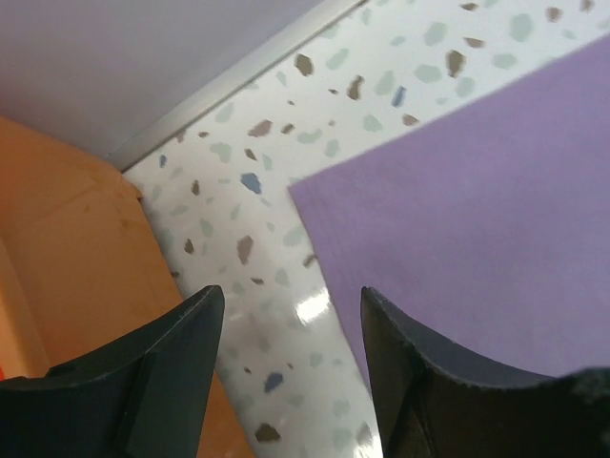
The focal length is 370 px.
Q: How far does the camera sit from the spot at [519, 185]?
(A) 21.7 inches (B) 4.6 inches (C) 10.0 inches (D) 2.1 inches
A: (C) 10.0 inches
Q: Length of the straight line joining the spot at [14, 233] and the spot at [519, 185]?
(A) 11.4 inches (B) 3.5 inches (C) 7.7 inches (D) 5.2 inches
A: (A) 11.4 inches
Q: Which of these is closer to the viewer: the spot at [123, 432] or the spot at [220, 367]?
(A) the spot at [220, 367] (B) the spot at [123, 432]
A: (B) the spot at [123, 432]
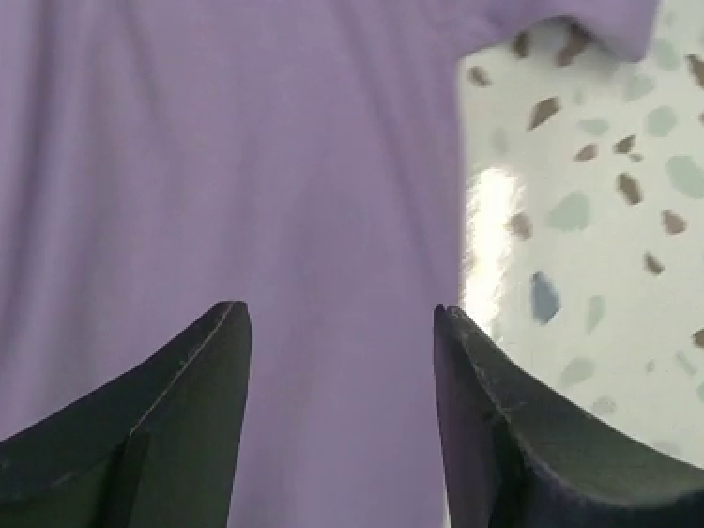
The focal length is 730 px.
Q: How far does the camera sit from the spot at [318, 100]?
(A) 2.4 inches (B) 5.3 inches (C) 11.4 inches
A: (C) 11.4 inches
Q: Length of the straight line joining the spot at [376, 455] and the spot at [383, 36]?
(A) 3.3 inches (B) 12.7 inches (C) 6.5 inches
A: (C) 6.5 inches
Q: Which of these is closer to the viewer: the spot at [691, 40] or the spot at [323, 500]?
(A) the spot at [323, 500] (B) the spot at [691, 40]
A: (A) the spot at [323, 500]
